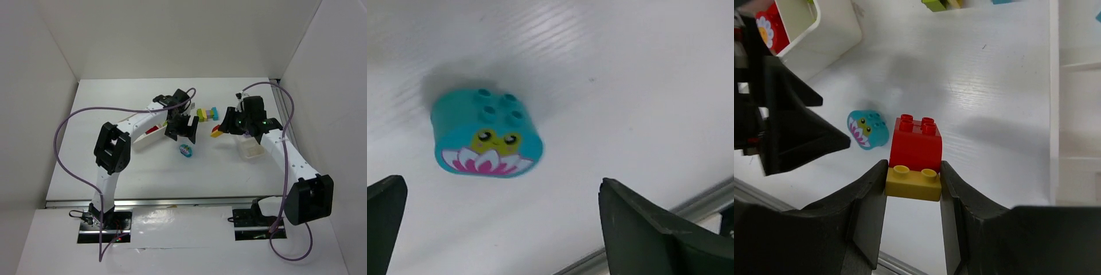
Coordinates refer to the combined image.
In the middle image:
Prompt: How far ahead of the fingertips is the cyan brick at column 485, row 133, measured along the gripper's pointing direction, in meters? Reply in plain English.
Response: Measured along the approach axis, the fingertips are short of the cyan brick at column 485, row 133 by 0.04 meters.

